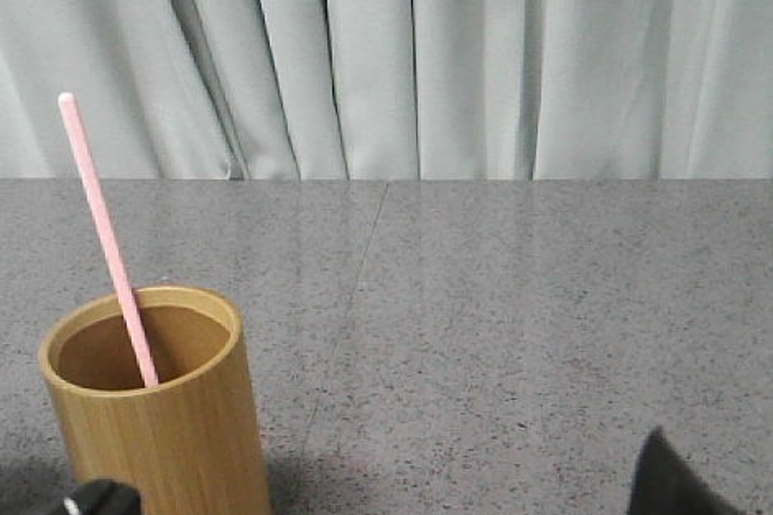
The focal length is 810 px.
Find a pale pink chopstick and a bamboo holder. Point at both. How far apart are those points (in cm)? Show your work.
Pale pink chopstick: pixel (66, 102), depth ≈ 34.6 cm
Bamboo holder: pixel (176, 440), depth ≈ 31.6 cm
Difference across the image ≈ 14.8 cm
Depth difference = 34.6 - 31.6 = 3.0 cm
Distance = √(difference across the image² + depth difference²) = √(14.8² + 3.0²) = 15.1 cm
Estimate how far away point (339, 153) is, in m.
0.791
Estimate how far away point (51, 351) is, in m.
0.332
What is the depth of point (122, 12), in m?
0.762
